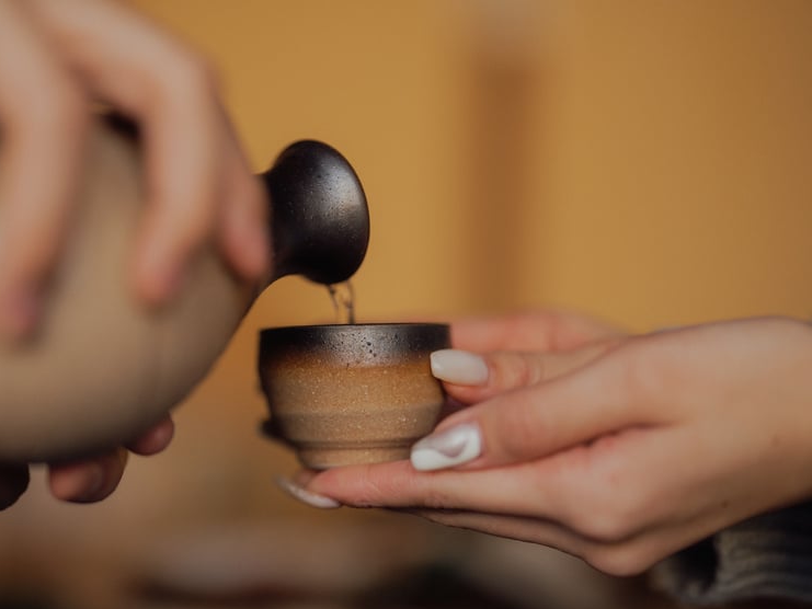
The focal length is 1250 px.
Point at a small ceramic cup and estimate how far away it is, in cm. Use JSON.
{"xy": [352, 389], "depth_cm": 34.4}
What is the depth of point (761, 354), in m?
0.345
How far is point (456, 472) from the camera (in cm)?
35.4
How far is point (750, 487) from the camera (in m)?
0.359
